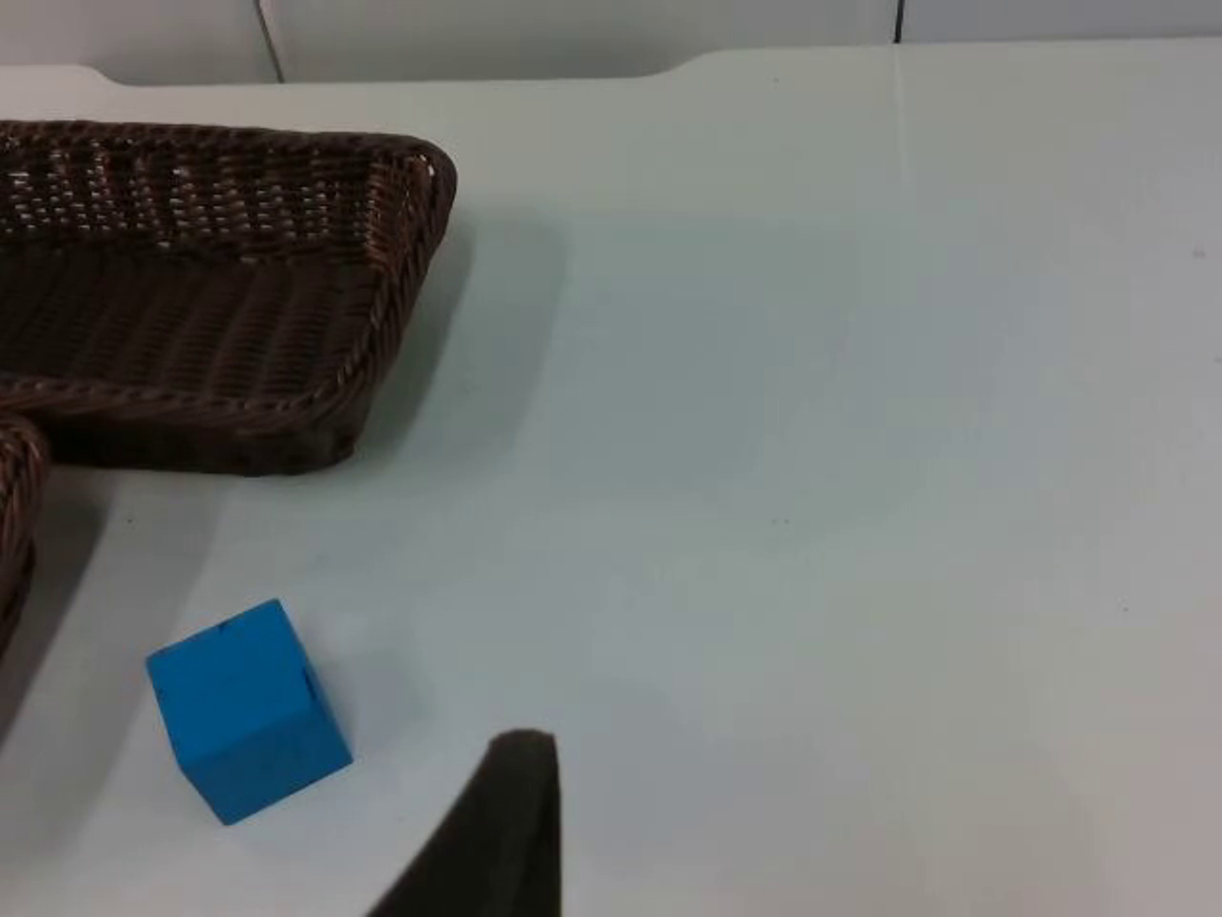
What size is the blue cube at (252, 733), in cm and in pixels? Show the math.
True span: about 6.6 cm
Edge pixels: (204, 629), (283, 797)
Span in the image = sqrt((283 - 204)^2 + (797 - 629)^2) = 186 px
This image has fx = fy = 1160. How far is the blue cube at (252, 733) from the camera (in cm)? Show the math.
Depth = focal length * true span / span in the image = 1160 * 6.6 / 186 = 41.2 cm
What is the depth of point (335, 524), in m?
0.504
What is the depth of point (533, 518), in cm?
49.7
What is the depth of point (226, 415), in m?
0.458
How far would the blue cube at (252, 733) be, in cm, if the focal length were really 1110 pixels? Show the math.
Depth = focal length * true span / span in the image = 1110 * 6.6 / 186 = 39.4 cm
